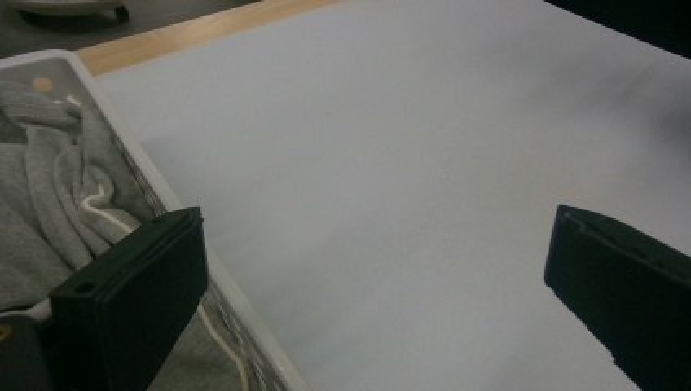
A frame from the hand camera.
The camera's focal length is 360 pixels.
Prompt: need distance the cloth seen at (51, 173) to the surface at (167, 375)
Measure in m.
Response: distance from the cloth seen at (51, 173) to the surface at (167, 375) is roughly 0.116 m

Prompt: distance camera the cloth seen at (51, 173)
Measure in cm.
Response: From the viewpoint of this photo, the cloth seen at (51, 173) is 17.6 cm away.

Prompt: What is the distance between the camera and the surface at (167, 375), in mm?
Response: Looking through the camera, the surface at (167, 375) is about 169 mm away.

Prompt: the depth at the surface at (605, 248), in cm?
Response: In camera coordinates, the surface at (605, 248) has a depth of 7.0 cm.

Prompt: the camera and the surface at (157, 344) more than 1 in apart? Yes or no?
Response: Yes

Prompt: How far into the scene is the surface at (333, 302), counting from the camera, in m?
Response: From the lens, the surface at (333, 302) is about 0.216 m away.

